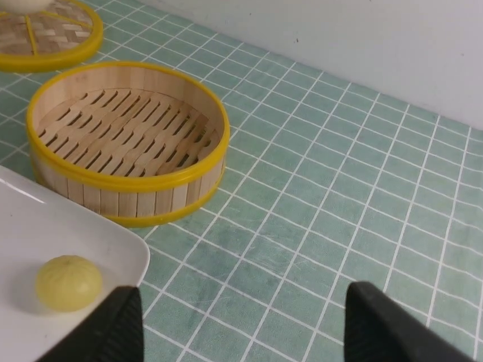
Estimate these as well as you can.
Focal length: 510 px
### Can you tell how far the yellow bun near column 69, row 282 is from the camera? I need it in cm. Format: JSON
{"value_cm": 43.9}

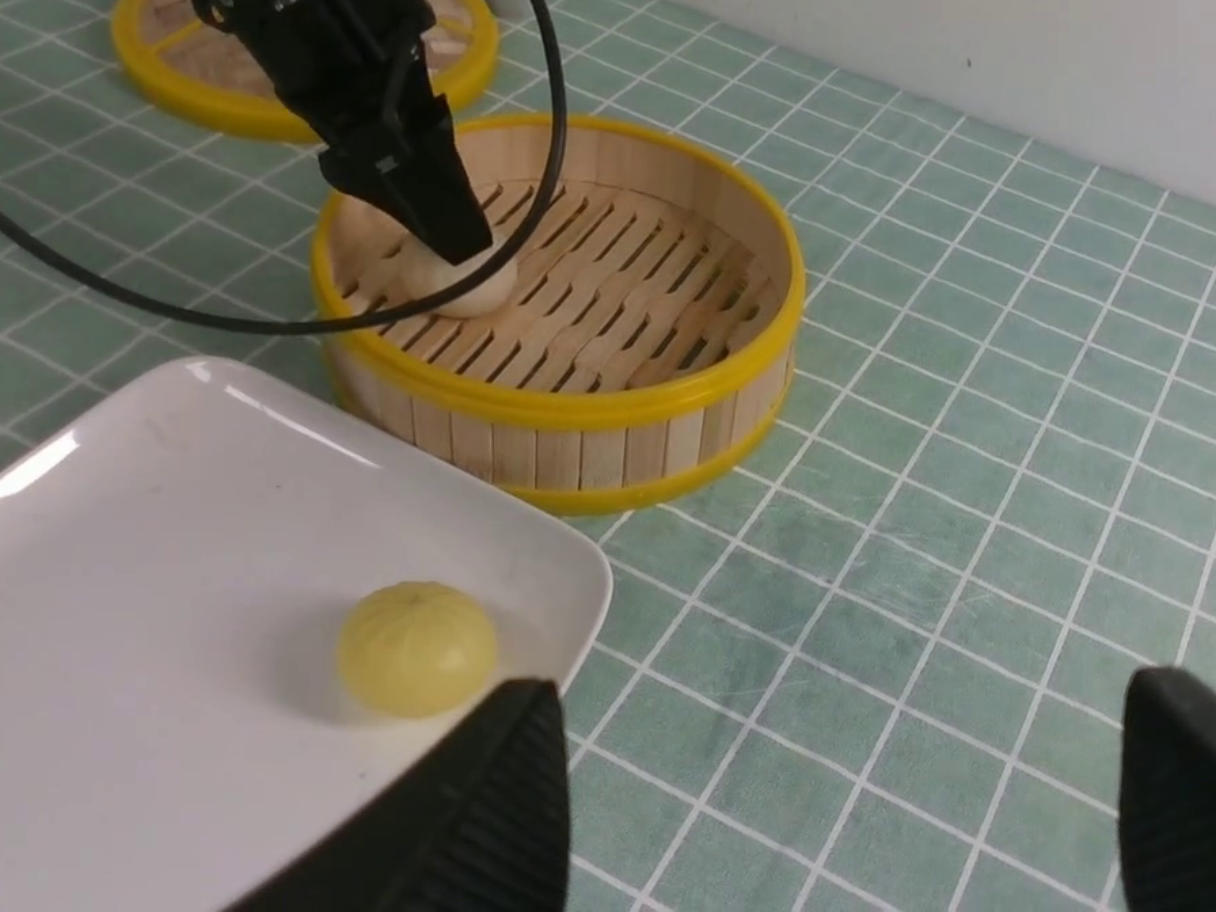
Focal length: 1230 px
### Can you tell how far the yellow bun near column 418, row 649 is from the camera? I need it in cm. Format: JSON
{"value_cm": 43.7}

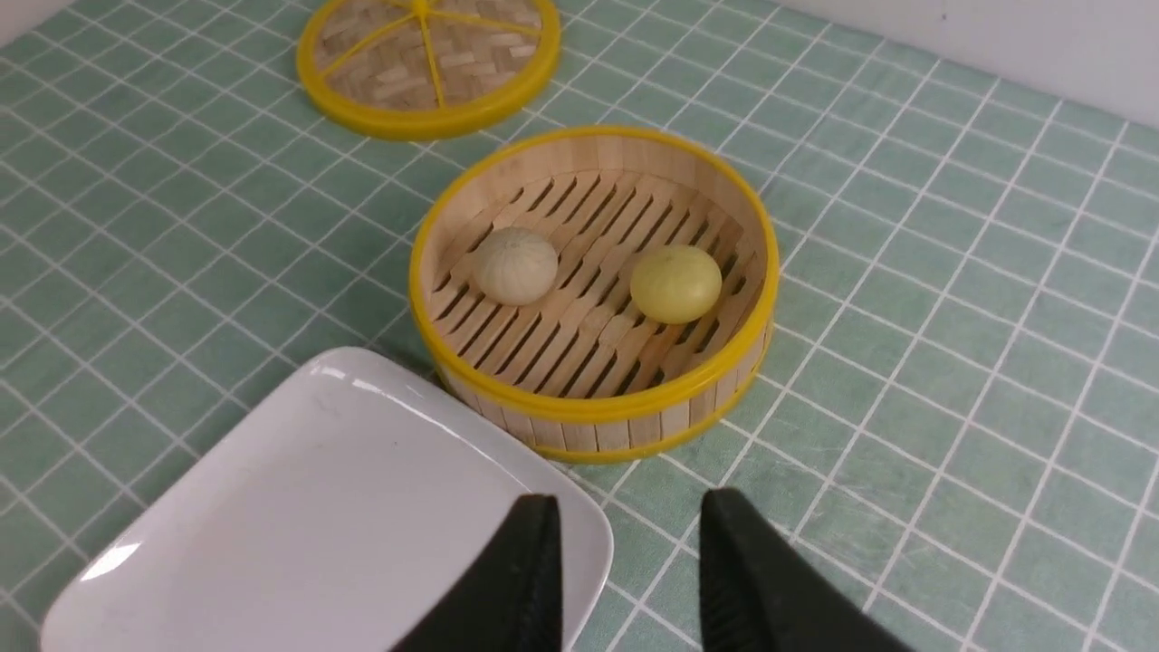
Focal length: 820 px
### Can you tell how far the steamer basket near column 601, row 383 is from the camera? I need it in cm. Format: JSON
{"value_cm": 48.6}

